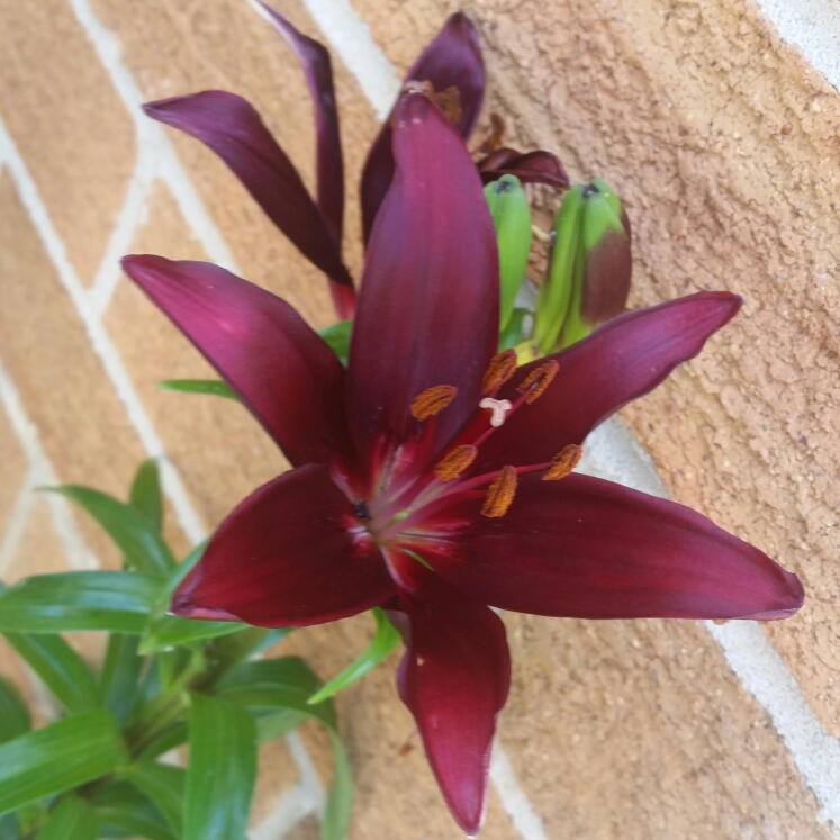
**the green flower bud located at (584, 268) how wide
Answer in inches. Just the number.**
0.8

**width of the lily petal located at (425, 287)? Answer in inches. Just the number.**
1.2

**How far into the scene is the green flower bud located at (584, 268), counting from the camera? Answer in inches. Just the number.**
12.1

